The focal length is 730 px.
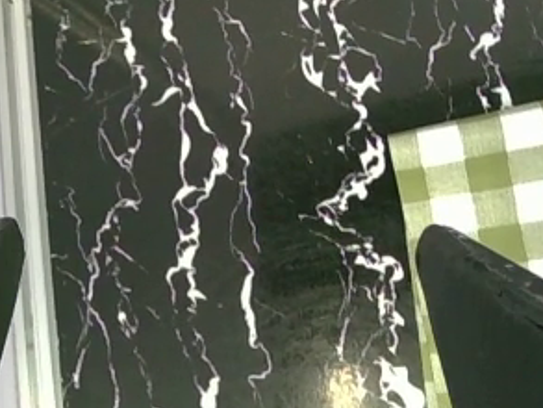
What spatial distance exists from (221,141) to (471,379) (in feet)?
1.308

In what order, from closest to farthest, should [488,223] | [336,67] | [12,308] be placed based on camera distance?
[12,308] < [488,223] < [336,67]

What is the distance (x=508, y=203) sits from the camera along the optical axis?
45.6 cm

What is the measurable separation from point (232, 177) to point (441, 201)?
14.2cm

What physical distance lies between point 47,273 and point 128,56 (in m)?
0.174

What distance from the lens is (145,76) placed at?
1.742 ft

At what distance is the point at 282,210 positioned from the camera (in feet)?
1.628

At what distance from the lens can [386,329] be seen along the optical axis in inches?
18.58

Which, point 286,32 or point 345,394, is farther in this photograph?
point 286,32

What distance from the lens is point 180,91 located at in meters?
0.523

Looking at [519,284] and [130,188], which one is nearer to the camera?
[519,284]

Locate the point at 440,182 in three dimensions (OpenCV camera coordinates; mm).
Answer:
(105, -14, 460)

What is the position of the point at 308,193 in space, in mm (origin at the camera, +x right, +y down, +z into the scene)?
(24, -8, 493)

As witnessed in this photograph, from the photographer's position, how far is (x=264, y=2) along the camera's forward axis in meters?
0.515

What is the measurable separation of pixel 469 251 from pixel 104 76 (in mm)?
454

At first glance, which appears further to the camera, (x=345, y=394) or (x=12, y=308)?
(x=345, y=394)

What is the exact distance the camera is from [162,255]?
51.3 centimetres

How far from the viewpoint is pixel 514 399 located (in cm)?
10.8

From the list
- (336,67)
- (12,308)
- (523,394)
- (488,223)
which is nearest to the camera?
(523,394)

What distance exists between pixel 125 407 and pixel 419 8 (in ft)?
1.118

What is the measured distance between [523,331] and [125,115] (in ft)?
1.505

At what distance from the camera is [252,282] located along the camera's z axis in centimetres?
49.6

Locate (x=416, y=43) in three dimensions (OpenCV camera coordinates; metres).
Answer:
(0.097, -0.108, 0.485)
